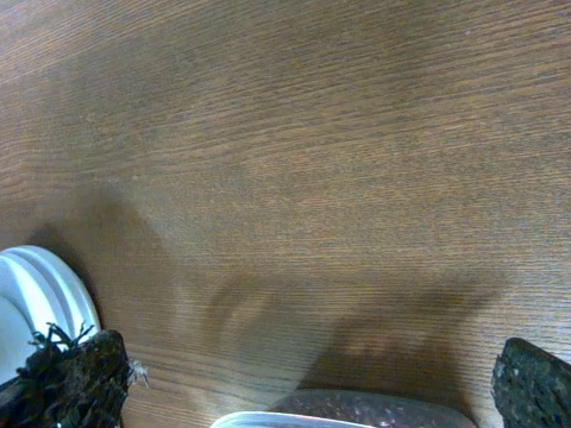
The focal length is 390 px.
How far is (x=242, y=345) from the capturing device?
275 millimetres

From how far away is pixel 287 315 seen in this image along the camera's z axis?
25.5cm

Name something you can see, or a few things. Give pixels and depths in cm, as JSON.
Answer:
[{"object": "scale", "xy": [42, 291], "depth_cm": 31.7}]

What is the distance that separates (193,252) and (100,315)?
0.124 m

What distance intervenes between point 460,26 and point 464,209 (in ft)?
0.308

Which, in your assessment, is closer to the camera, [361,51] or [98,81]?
[361,51]

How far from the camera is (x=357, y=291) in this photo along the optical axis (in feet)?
0.754

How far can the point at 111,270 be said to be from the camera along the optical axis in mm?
334

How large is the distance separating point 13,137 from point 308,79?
30.7 cm

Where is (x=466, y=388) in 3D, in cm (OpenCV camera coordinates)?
(10.0, 9.6, 20.5)

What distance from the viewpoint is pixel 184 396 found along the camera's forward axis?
0.308m

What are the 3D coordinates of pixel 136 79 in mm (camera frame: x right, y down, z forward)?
(-112, -102, 299)

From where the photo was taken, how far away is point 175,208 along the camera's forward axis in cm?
29.3

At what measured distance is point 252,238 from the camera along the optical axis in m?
0.263

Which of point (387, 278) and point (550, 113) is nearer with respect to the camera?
point (550, 113)

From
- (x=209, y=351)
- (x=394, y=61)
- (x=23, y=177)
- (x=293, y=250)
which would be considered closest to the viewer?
(x=394, y=61)

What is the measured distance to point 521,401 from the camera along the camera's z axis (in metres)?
0.081

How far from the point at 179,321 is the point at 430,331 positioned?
18.7 centimetres
